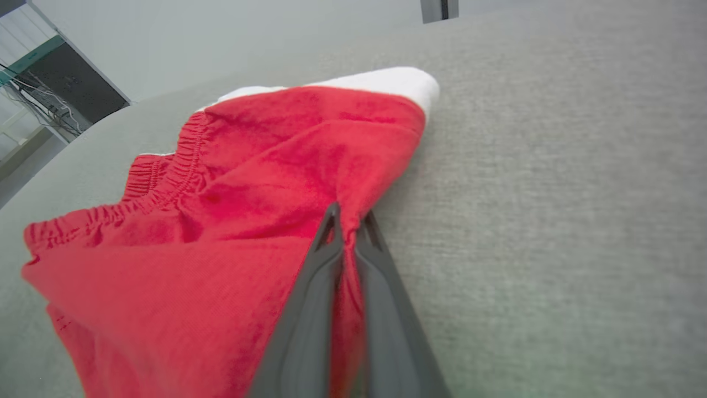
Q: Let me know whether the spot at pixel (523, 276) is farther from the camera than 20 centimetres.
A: No.
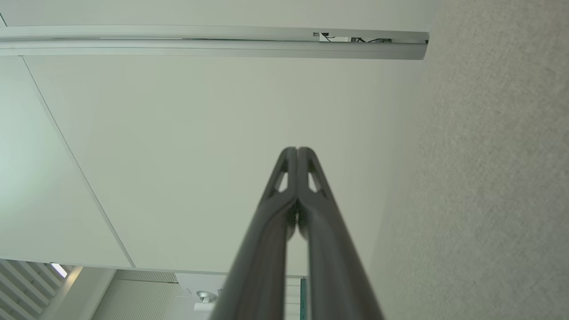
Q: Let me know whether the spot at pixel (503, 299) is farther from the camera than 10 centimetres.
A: Yes.
